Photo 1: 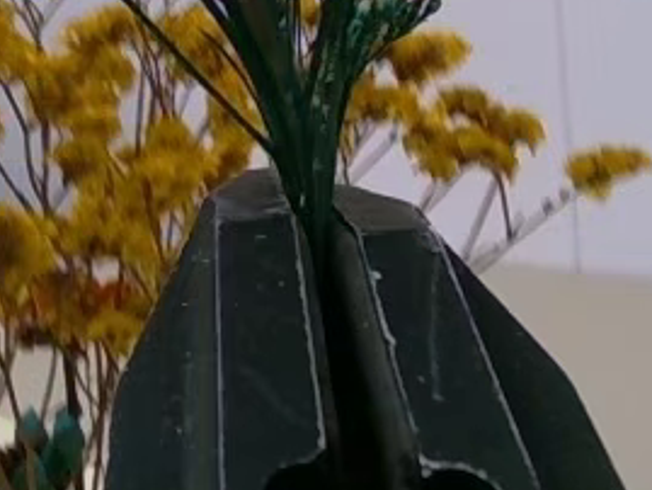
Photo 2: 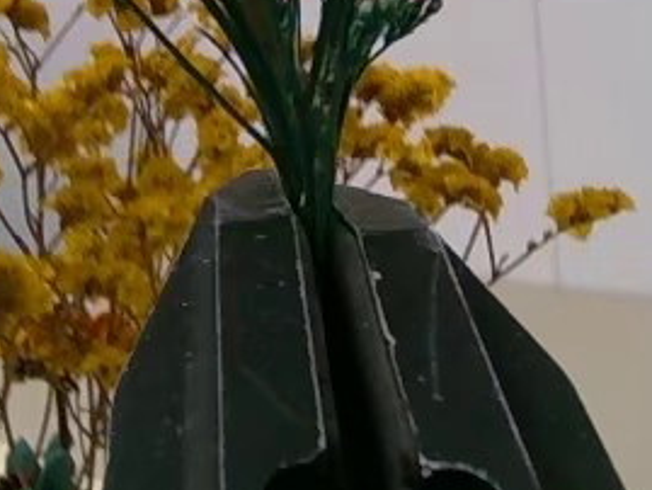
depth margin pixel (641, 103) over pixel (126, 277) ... 0.47 m
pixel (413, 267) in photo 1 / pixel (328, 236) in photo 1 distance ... 0.01 m
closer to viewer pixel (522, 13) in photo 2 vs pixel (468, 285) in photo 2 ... Pixel (468, 285) in photo 2
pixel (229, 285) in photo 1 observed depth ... 0.07 m
